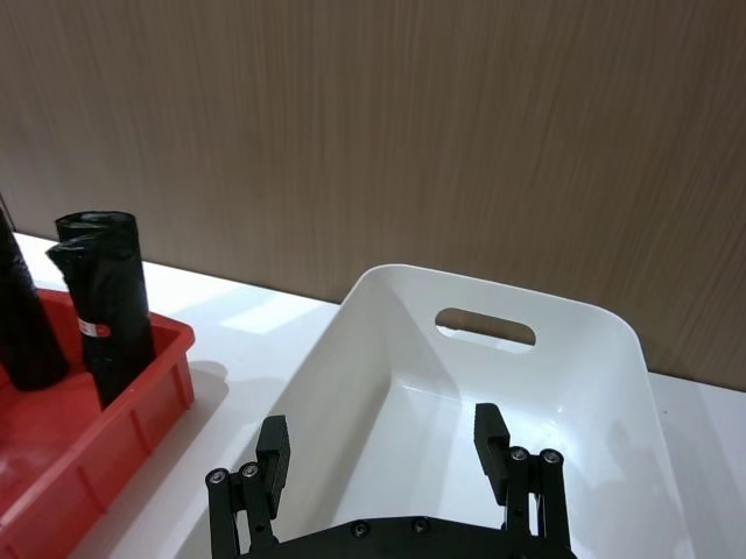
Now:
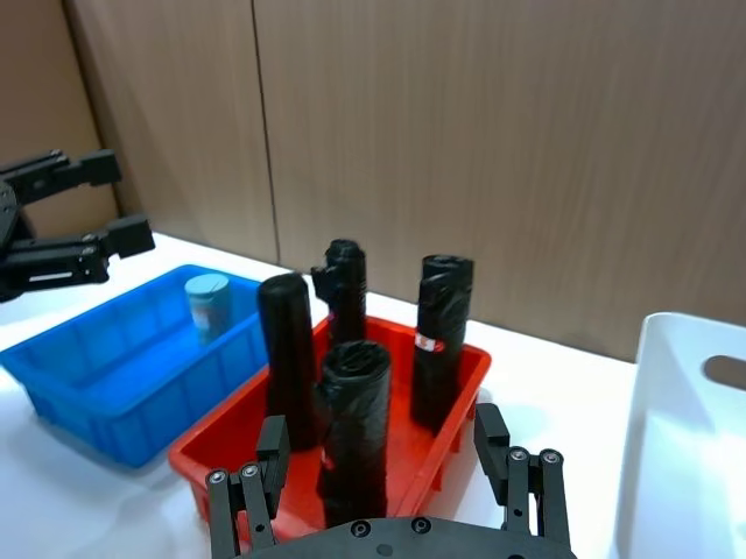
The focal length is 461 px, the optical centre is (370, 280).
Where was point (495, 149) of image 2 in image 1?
[213, 70]
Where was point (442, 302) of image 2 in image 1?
[86, 274]
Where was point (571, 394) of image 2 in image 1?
hidden
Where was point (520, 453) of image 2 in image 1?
on the gripper
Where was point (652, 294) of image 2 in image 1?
[406, 239]
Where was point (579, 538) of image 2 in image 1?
hidden
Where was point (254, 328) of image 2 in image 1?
out of view
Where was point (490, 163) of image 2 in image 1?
[211, 88]
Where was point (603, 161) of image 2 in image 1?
[330, 82]
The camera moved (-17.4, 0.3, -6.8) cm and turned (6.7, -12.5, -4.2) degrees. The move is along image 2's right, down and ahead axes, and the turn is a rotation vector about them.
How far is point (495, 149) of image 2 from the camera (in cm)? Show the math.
In image 1: (213, 70)
Lens distortion: small
With the camera's turn undone = (213, 70) rotated by (-6.7, 12.5, 4.2) degrees = (336, 133)
Shift in x = 336 - 495 = -159 px
Pixels from centre = 336 - 370 = -34 px
Depth = (focal length · move right - pixels from centre · move ahead) / shift = (461 · (-17.4) - (-34) · (-6.8)) / (-159) = (-8021.4 - 231.2) / (-159) = -8252.6 / (-159) = 51.9 cm
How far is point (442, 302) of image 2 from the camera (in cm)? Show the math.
In image 1: (86, 274)
Lens distortion: small
With the camera's turn undone = (86, 274) rotated by (-6.7, 12.5, 4.2) degrees = (209, 311)
Shift in x = 209 - 442 = -233 px
Pixels from centre = 209 - 370 = -161 px
Depth = (focal length · move right - pixels from centre · move ahead) / shift = (461 · (-17.4) - (-161) · (-6.8)) / (-233) = (-8021.4 - 1094.8) / (-233) = -9116.2 / (-233) = 39.1 cm
